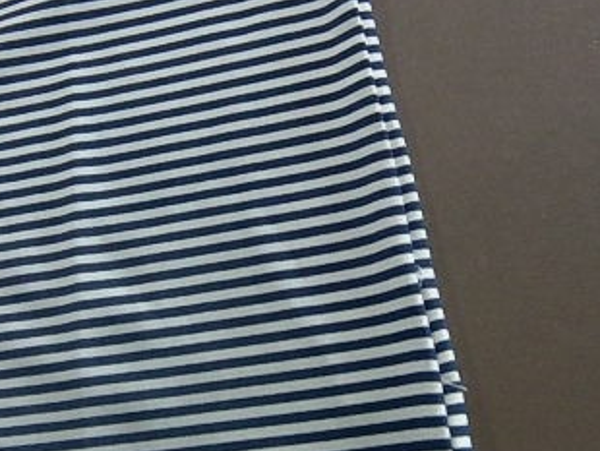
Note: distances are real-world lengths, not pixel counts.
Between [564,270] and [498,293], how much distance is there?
0.02 m

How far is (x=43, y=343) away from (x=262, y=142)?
0.319 feet

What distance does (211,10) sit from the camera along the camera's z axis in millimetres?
315

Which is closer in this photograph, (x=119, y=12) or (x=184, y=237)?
(x=184, y=237)

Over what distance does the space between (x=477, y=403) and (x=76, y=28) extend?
19.2 cm

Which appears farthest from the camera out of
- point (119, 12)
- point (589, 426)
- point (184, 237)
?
point (119, 12)

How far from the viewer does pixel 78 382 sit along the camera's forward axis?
0.29 meters

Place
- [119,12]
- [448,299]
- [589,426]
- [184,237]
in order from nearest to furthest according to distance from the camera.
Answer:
[589,426] → [448,299] → [184,237] → [119,12]

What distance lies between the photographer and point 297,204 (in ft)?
0.94

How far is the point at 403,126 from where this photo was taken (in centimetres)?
28.7

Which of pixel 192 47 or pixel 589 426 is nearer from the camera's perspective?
pixel 589 426

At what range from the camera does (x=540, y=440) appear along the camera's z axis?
0.819ft

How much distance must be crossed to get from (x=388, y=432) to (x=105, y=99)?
15.1cm

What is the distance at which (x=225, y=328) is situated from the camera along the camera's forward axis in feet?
0.93

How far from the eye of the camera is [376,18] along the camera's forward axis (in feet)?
0.98

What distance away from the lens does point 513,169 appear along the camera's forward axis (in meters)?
0.27

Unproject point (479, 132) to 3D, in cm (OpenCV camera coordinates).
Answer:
(5.6, -2.9, 27.9)

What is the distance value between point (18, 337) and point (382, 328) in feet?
0.40

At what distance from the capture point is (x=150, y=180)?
0.995ft

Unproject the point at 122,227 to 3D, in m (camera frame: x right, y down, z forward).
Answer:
(-0.059, 0.001, 0.301)

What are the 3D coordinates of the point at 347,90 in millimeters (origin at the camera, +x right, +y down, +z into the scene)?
(16, -44, 292)

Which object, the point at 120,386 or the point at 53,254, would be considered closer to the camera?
the point at 120,386

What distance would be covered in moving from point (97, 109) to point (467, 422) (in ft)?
0.54
